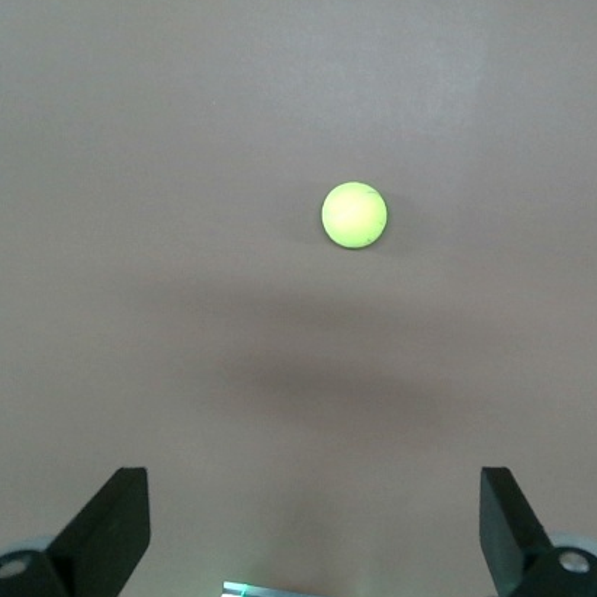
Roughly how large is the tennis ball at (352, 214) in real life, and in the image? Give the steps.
Physical size ≈ 6.5 cm
Edge pixels: (321, 214), (387, 214)
Size in the image = 387 − 321 = 66 px
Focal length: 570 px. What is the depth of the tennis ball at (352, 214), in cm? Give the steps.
Distance = focal length × physical size ÷ size in the image = 570 × 6.5 ÷ 66 = 56.1 cm
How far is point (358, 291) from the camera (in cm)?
61.6
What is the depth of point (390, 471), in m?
0.650
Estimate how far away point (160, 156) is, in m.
0.596
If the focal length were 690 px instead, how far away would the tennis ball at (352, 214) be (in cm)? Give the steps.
Distance = focal length × physical size ÷ size in the image = 690 × 6.5 ÷ 66 = 68.0 cm
